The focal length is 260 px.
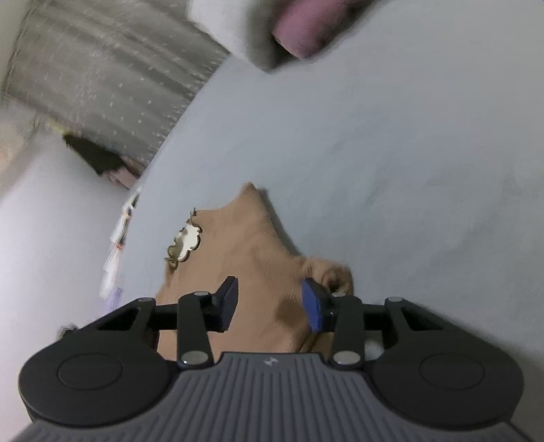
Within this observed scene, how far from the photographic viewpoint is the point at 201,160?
50.7cm

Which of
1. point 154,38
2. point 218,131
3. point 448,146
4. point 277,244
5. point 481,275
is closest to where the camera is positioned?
point 481,275

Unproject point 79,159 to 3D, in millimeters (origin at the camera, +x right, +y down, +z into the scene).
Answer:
(-2065, -667, 2149)

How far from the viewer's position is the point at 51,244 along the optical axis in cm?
158.2

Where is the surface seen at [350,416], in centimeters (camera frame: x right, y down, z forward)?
(1.5, 3.7, 3.7)

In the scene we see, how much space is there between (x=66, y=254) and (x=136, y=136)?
4.413 ft

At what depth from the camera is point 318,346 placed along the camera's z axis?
12.6cm

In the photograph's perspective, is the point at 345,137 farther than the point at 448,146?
Yes

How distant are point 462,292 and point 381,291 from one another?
0.143 ft

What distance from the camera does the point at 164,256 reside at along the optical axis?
1.458 ft

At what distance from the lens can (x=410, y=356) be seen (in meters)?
0.05

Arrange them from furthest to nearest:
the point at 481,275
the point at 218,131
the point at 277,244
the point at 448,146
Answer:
the point at 218,131
the point at 277,244
the point at 448,146
the point at 481,275

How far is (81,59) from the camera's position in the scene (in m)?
1.57

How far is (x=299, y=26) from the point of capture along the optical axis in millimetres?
290

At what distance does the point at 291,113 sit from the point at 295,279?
21.3cm

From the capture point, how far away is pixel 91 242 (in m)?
1.90

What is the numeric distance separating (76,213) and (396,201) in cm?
258.2

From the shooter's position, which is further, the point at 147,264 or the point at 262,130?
the point at 147,264

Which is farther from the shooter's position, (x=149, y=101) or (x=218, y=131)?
(x=149, y=101)

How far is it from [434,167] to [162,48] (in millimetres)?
2394

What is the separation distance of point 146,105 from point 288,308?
2.55m

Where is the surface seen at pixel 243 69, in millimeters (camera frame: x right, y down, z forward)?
(-81, -430, 640)

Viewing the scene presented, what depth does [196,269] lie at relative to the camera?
28.9 cm
